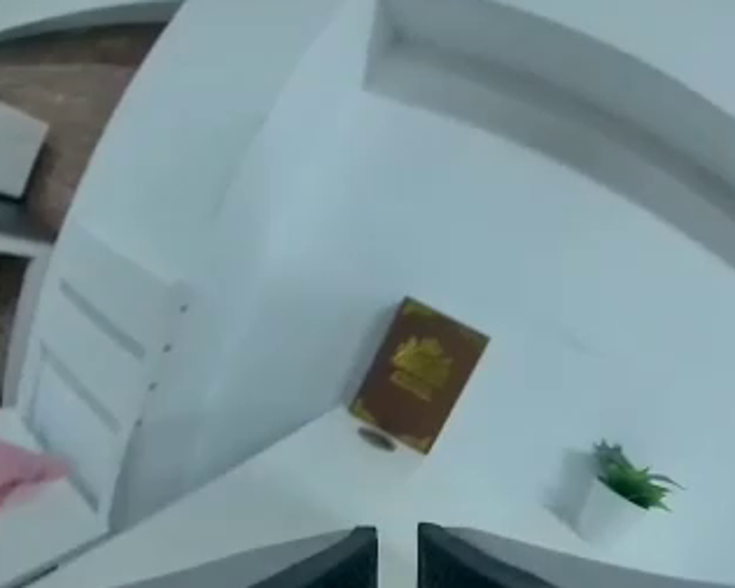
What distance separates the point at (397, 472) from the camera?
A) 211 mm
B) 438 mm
B
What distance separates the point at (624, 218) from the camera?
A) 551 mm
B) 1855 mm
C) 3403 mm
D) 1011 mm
A
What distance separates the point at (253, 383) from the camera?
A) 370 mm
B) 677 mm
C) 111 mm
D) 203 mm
B
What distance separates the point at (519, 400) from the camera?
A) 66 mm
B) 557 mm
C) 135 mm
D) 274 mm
B
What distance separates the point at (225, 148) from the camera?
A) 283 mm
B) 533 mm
B
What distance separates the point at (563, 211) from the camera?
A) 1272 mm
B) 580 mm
B
